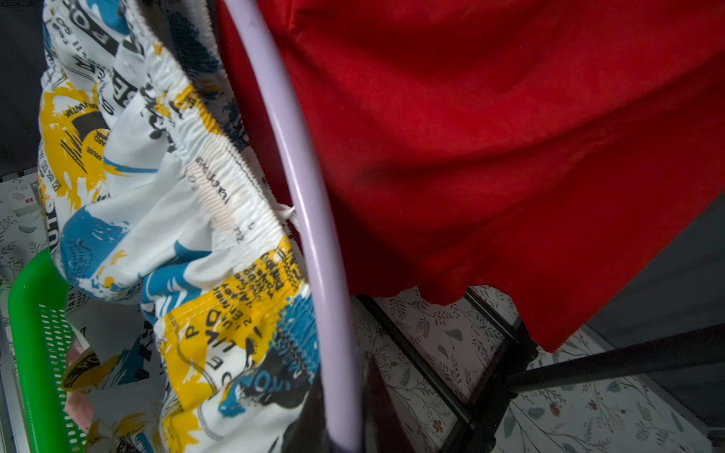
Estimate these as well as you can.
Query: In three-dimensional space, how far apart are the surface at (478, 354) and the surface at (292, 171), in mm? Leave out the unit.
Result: 480
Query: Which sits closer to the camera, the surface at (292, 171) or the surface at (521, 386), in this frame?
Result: surface at (292, 171)
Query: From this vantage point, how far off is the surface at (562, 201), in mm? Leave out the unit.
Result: 262
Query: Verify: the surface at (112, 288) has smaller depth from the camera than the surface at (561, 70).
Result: Yes.
